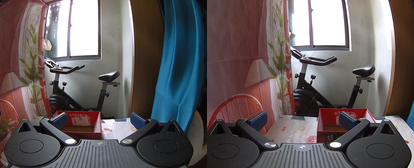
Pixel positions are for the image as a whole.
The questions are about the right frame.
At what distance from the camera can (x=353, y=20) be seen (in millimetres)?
1148

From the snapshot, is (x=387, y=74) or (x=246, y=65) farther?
(x=387, y=74)

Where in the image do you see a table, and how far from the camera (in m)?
(293, 131), 0.636 m

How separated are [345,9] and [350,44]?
535mm

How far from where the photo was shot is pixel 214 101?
264 mm

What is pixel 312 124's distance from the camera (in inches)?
27.79

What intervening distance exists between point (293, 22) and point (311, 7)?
14.16 inches

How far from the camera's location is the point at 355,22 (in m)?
1.148

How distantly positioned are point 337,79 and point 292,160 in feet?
4.507

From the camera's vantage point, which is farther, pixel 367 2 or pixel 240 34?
pixel 367 2

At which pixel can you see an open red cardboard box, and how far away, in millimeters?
[330, 118], 660 millimeters

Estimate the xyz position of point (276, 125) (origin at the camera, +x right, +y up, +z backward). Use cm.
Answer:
(-22.4, -27.9, -67.8)

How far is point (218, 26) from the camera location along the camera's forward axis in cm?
24.6

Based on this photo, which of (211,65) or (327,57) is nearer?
(211,65)

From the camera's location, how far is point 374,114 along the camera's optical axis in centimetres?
106.5

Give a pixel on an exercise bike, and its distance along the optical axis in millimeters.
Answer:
(321, 97), 1168 millimeters

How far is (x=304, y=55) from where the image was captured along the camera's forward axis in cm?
113.9

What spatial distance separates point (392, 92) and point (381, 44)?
0.493 m

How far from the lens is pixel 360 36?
46.68 inches

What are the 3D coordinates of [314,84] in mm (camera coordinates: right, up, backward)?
(53, 2, -1442)
